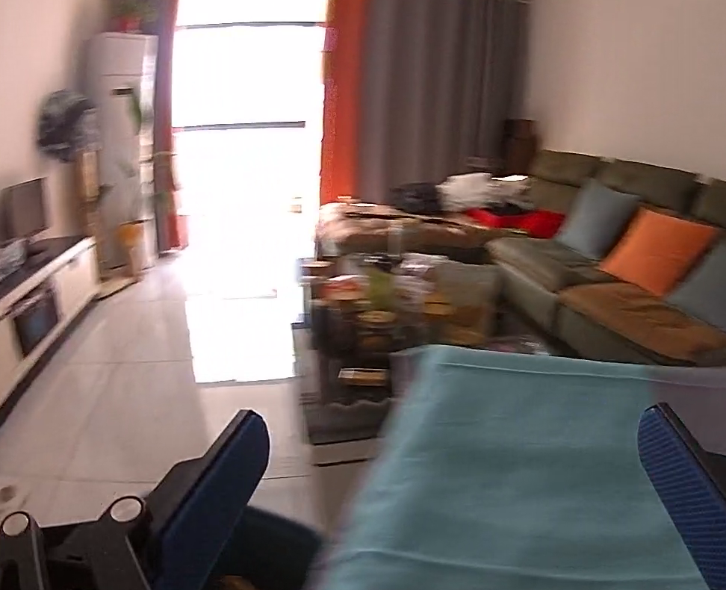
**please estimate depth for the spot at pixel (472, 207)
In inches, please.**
136.6 inches

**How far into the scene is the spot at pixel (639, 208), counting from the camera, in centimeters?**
228.3 centimeters

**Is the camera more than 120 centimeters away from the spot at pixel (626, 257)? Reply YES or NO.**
YES

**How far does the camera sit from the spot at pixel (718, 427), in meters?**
0.319 meters

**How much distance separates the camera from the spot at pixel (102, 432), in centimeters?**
166.5 centimeters

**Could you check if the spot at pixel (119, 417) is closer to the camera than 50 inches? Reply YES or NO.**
NO

